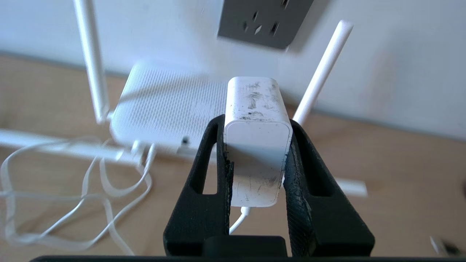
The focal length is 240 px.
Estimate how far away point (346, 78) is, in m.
0.33
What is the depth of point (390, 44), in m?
0.29
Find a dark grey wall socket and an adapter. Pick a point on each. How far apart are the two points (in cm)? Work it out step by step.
Dark grey wall socket: pixel (264, 22), depth ≈ 26.1 cm
Adapter: pixel (255, 146), depth ≈ 10.5 cm
Offset in the image plane ≈ 13.2 cm
Depth offset = 26.1 − 10.5 = 15.6 cm
Total distance = √(offset in the image plane² + depth offset²) = √(13.2² + 15.6²) = 20.4 cm
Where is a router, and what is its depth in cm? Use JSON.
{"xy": [167, 109], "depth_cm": 30.2}
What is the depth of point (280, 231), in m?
0.30
